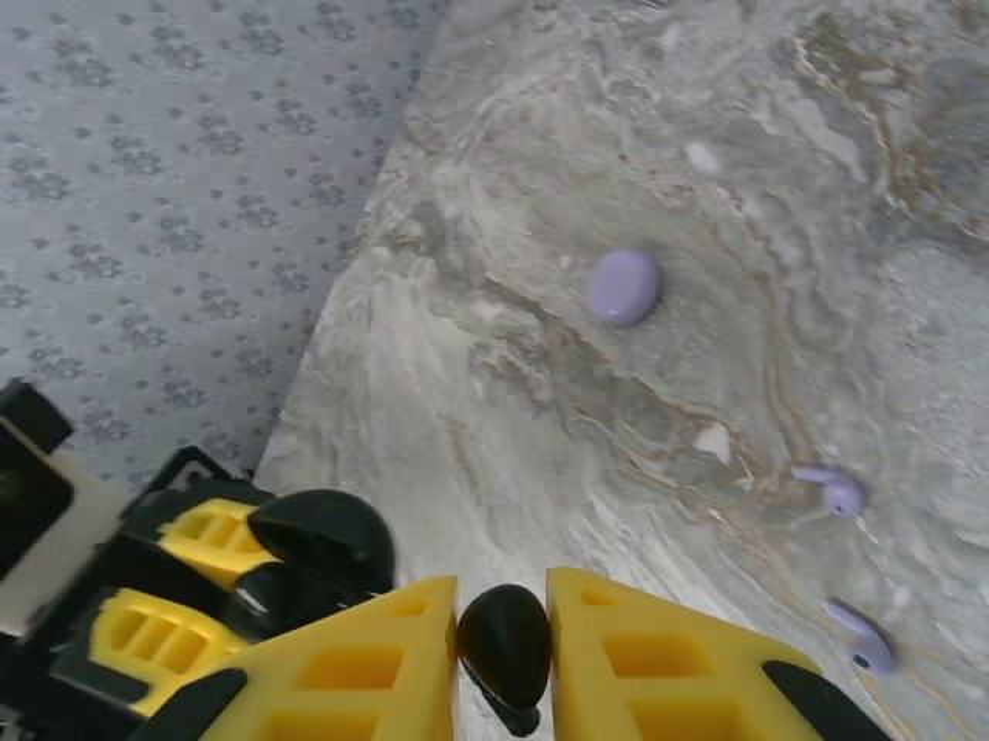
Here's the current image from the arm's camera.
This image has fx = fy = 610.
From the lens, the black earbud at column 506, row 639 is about 3.4 in away.
